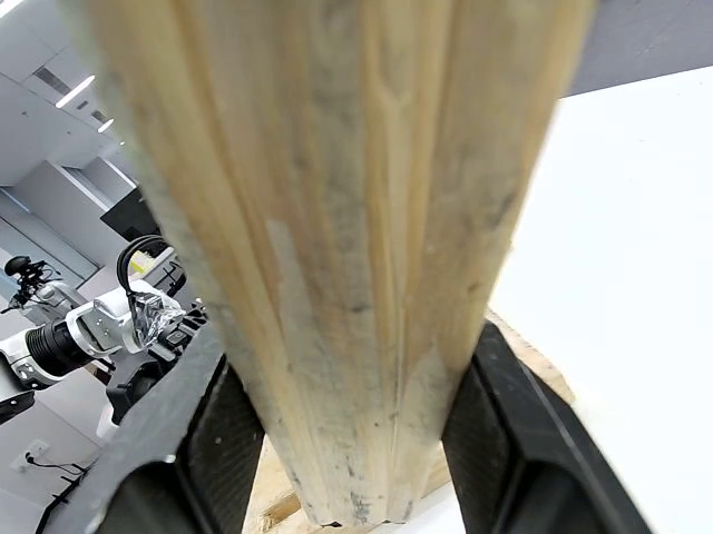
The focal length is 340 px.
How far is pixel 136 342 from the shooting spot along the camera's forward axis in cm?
34.8

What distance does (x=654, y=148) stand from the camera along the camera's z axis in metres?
0.281

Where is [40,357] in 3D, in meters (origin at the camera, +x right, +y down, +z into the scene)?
(-0.344, 0.077, 0.369)

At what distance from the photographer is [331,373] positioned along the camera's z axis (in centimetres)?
6.1

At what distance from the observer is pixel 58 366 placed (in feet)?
1.239

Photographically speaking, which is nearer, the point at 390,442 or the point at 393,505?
the point at 390,442

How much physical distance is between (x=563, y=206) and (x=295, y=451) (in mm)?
320

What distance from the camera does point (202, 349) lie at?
0.068 metres

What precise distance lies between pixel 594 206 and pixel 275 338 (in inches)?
12.47

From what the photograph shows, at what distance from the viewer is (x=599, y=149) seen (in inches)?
12.71

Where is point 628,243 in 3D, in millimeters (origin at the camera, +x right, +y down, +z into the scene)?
(193, -31, 238)

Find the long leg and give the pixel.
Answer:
(357, 256)

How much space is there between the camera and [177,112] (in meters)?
0.037

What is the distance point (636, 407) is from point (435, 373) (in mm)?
174

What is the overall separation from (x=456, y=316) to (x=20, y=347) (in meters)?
0.494

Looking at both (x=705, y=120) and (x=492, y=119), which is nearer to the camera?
(x=492, y=119)

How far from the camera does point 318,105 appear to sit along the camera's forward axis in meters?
0.036
